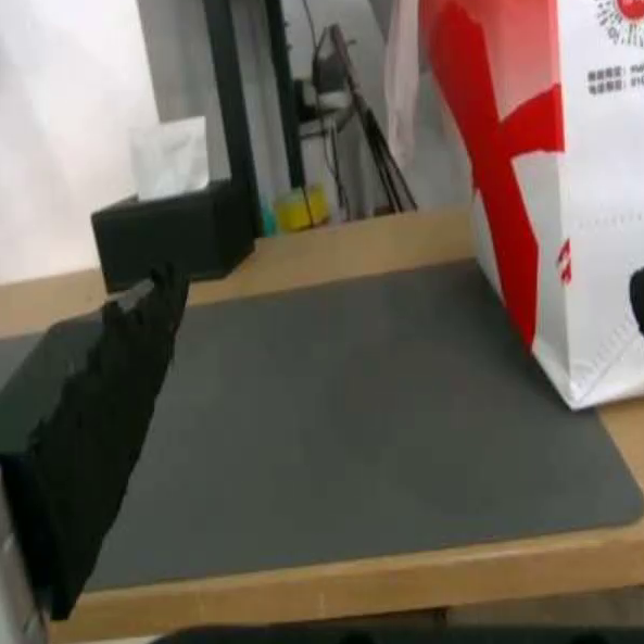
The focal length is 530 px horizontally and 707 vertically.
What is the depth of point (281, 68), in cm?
150.3
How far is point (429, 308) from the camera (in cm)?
54.9
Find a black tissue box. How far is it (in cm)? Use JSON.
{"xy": [198, 230], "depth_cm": 75.5}
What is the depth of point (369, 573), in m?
0.293
